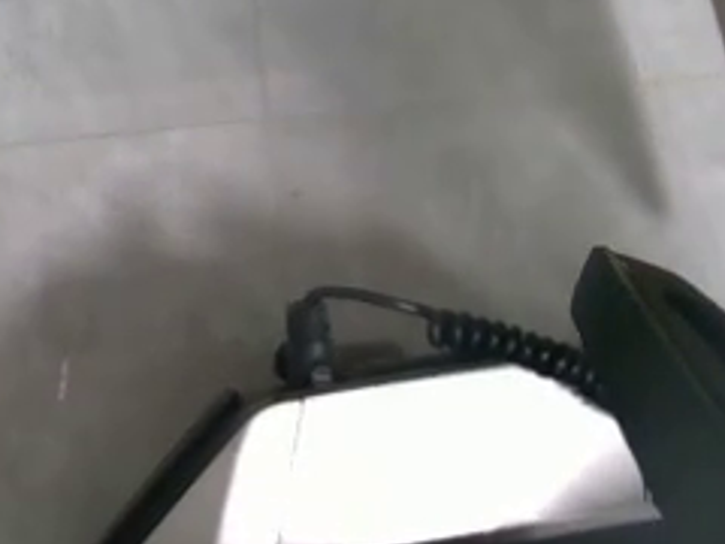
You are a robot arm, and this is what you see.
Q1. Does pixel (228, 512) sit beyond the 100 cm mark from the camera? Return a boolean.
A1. False

